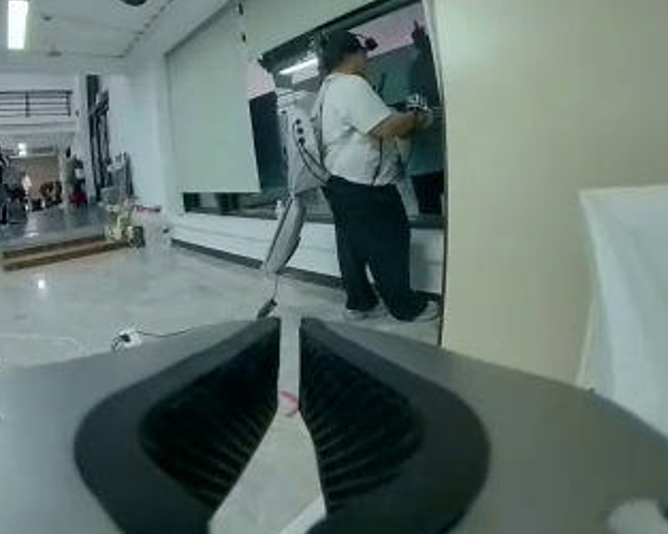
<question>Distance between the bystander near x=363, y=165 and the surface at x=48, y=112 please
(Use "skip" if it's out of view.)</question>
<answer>17.8 feet</answer>
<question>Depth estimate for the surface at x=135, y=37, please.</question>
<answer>10.1 feet</answer>
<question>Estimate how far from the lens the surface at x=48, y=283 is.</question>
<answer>8.6 feet</answer>
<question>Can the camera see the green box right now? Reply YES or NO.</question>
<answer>NO</answer>
